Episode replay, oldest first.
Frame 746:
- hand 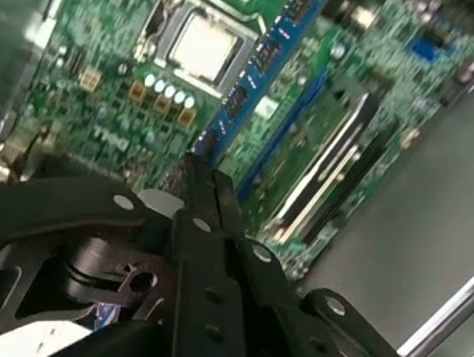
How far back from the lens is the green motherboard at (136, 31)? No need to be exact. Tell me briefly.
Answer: That's 335 mm.
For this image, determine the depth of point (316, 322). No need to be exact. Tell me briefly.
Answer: Point (316, 322) sits about 105 mm away.
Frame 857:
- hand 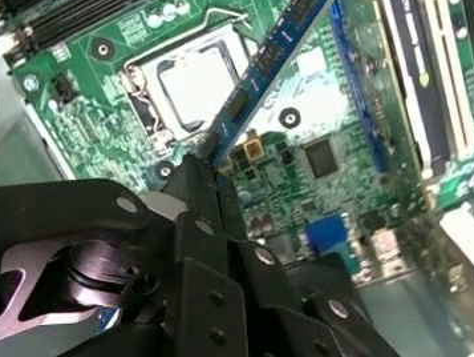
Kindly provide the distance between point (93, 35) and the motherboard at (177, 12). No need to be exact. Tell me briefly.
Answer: They're about 44 mm apart.
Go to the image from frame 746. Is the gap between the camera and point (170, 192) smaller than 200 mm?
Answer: yep
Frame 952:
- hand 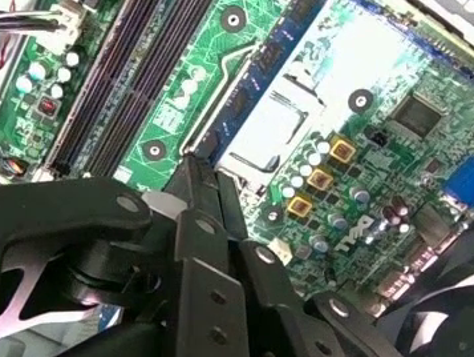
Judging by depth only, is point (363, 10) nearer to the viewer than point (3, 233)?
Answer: nope
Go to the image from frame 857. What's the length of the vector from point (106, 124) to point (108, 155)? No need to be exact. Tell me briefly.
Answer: About 18 mm.
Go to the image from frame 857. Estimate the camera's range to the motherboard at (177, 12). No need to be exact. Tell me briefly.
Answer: The motherboard at (177, 12) sits about 268 mm away.
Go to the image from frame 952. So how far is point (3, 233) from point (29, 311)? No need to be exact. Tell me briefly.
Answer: Straight line: 23 mm.
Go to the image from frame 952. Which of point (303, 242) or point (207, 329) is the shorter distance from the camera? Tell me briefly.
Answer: Should be point (207, 329).
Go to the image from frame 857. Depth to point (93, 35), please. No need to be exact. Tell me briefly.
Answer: Its depth is about 269 mm.
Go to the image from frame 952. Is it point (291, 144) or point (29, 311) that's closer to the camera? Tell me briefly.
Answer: Closer: point (29, 311)
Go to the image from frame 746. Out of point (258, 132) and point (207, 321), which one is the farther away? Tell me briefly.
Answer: Point (258, 132) is more distant.
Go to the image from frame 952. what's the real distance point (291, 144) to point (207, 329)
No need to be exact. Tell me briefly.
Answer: About 198 mm apart.
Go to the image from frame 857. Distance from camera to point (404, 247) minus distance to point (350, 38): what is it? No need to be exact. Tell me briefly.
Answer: By about 46 mm.
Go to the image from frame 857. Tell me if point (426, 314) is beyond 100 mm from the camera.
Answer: yep
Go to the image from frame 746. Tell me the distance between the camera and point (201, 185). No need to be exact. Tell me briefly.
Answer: 153 mm or so.
